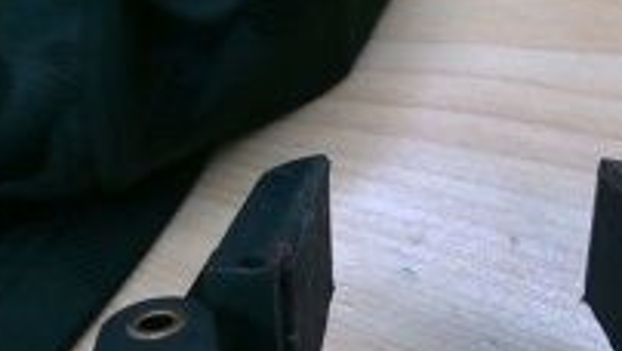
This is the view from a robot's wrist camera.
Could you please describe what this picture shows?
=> A dark fabric item lies on a light wooden surface at the upper left, with the two dark fingers of a gripper visible in the lower part of the view.
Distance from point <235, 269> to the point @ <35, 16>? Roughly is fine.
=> Around 92 mm.
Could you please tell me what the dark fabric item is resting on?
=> A light wooden surface
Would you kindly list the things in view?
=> Dark fabric item, wooden surface, gripper fingers
